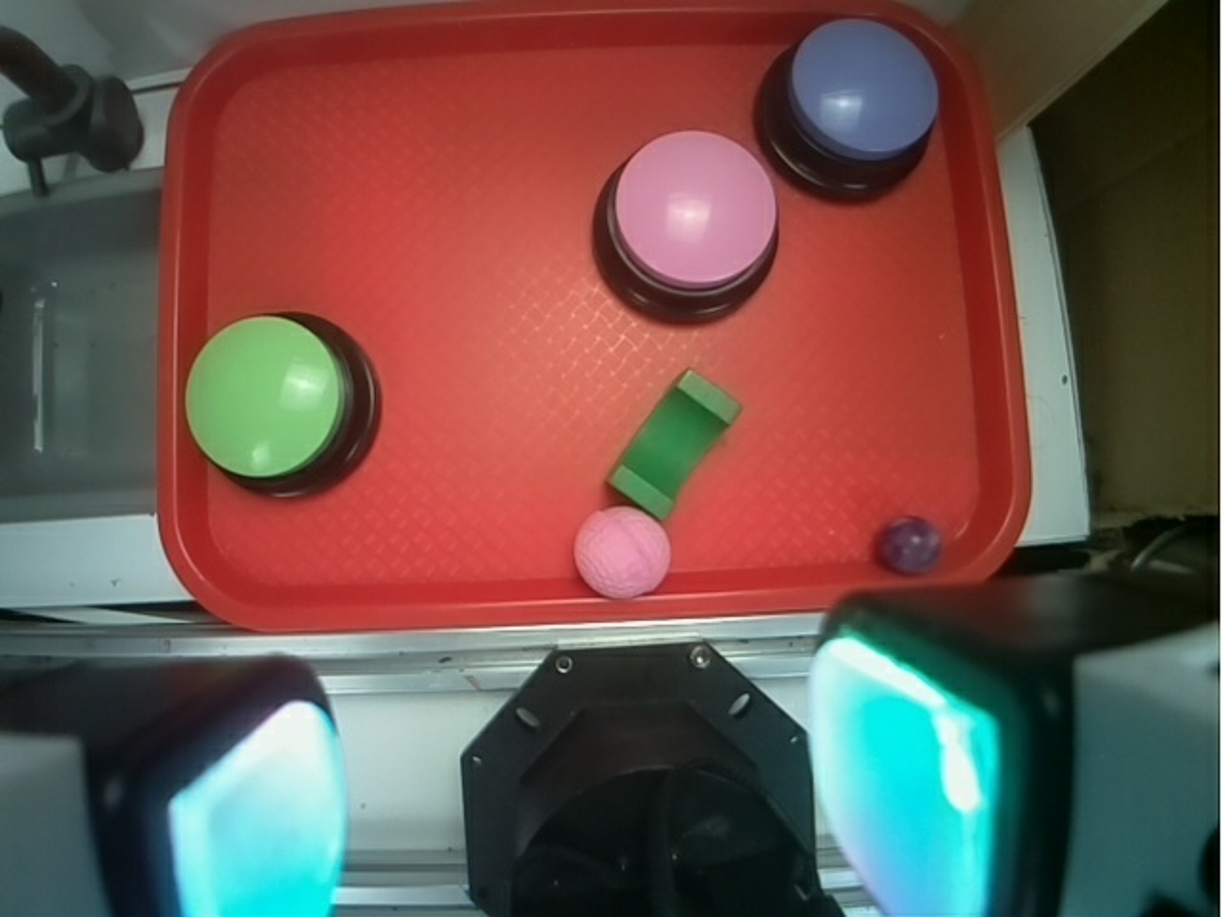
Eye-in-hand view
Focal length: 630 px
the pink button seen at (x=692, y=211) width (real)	71mm
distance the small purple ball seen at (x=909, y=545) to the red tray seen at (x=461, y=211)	263mm
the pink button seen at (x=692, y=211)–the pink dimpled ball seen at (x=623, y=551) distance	153mm
